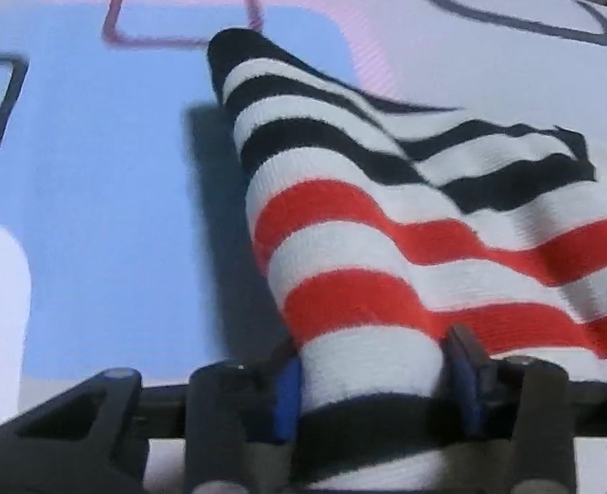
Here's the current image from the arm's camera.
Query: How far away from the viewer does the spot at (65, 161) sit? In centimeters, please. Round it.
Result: 23
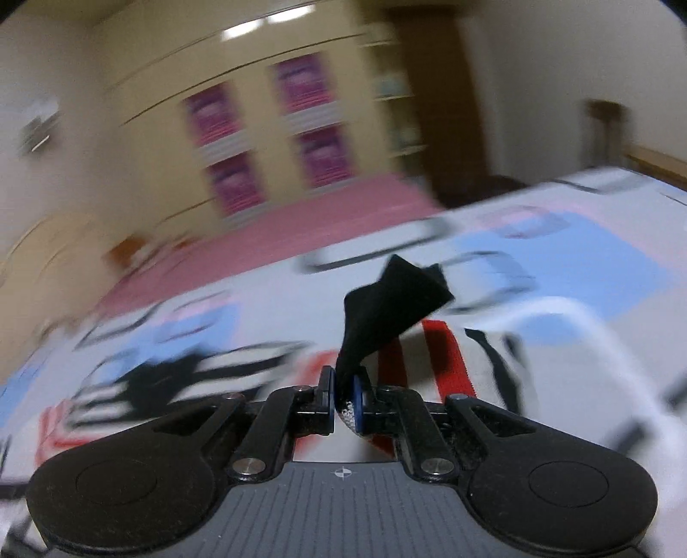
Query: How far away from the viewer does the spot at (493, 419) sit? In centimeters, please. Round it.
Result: 8
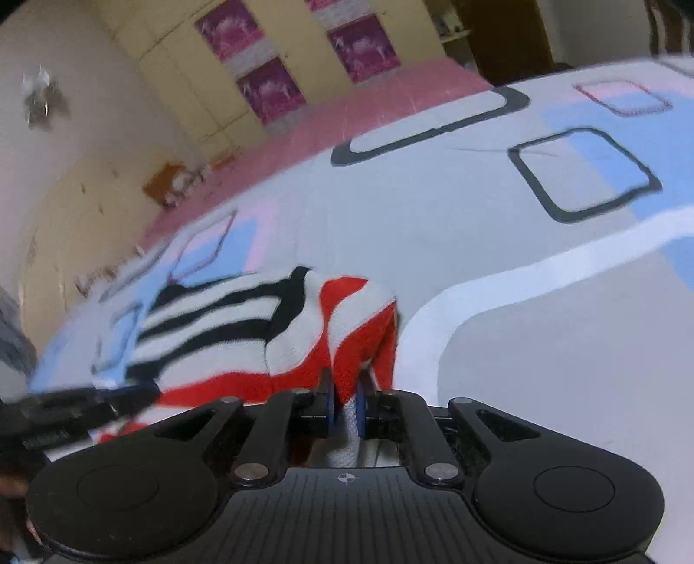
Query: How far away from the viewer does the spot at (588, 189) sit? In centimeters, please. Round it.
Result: 18
